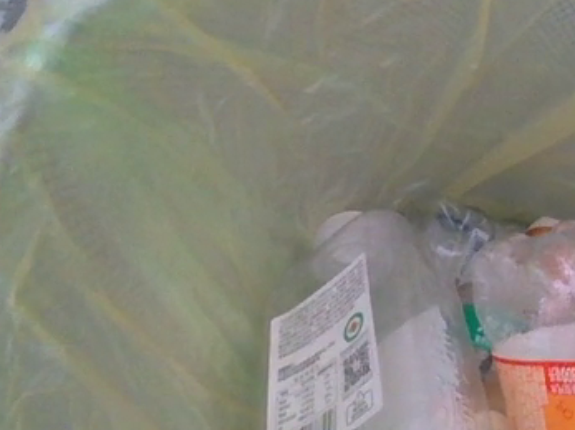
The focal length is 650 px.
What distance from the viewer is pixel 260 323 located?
1.004 feet

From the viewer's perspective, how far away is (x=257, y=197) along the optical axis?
0.26m

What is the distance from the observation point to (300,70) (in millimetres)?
220

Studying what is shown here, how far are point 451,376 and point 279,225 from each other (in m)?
0.10

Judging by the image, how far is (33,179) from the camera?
0.449ft

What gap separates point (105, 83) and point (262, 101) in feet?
0.25

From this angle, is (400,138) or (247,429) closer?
(247,429)

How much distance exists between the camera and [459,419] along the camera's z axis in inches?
8.83

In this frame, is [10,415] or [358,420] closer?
[10,415]

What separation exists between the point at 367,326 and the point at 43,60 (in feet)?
0.52

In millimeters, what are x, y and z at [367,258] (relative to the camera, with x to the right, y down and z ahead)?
(35, 19, 280)

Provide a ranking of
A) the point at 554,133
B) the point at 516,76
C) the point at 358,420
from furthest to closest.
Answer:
the point at 554,133, the point at 516,76, the point at 358,420

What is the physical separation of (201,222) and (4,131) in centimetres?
9.0

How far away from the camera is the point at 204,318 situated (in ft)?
0.78

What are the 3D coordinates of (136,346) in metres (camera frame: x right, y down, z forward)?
(-0.039, 0.034, 0.173)

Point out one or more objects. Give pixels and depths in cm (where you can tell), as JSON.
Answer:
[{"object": "crushed clear white-labelled bottle", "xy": [360, 406]}, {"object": "orange-labelled bottle", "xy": [574, 412], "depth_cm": 22.6}]

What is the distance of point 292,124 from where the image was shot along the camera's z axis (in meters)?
0.24

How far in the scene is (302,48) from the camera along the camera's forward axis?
0.21 m
